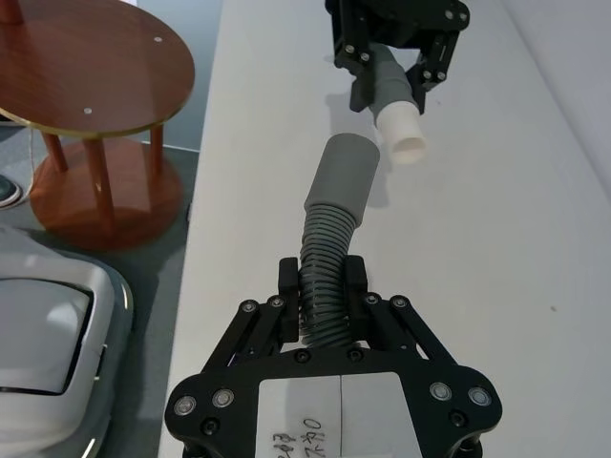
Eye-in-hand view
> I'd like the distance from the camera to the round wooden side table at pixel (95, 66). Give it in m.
The round wooden side table at pixel (95, 66) sits about 0.515m away.
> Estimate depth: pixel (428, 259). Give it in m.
About 0.356m.
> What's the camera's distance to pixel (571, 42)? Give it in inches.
That's 20.7in.
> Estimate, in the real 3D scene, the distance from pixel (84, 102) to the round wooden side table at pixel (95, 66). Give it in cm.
About 6.6cm, straight-line.
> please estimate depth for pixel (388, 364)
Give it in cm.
It's roughly 11.8cm from the lens.
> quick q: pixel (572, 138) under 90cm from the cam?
yep
